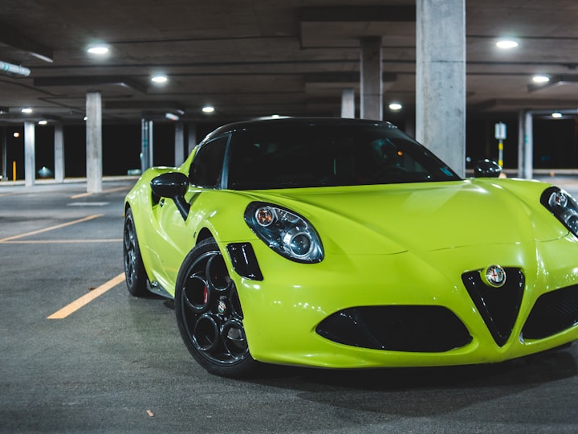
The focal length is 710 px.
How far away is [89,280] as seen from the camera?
6576 mm

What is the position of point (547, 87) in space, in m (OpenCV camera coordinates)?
(9.52, -4.77, 26.18)

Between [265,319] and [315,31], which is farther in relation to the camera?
[315,31]

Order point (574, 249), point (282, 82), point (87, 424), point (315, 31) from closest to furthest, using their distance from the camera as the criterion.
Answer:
point (87, 424), point (574, 249), point (315, 31), point (282, 82)

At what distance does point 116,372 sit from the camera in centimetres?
361

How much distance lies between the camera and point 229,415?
2941 millimetres

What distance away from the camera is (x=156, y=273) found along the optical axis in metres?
4.88

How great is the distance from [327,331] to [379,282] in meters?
0.30

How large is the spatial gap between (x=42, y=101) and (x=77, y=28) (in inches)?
708

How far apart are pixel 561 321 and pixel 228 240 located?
1.57m

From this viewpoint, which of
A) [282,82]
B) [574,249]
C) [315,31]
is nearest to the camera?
[574,249]

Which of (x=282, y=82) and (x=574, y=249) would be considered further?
(x=282, y=82)

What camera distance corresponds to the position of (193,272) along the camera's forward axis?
3637 mm

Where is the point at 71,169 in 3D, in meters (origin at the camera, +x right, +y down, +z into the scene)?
(-21.80, -4.78, 70.23)

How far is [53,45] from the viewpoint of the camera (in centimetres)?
1653

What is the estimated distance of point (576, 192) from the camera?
23.4m

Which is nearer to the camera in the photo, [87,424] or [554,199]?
[87,424]

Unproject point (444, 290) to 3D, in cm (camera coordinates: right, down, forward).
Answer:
(65, 31, 296)

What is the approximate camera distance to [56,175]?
46.1m

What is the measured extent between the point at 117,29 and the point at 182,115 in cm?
2555

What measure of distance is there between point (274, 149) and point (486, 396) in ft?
6.19

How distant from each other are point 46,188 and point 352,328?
31.6 m

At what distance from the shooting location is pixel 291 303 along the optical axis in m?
2.99
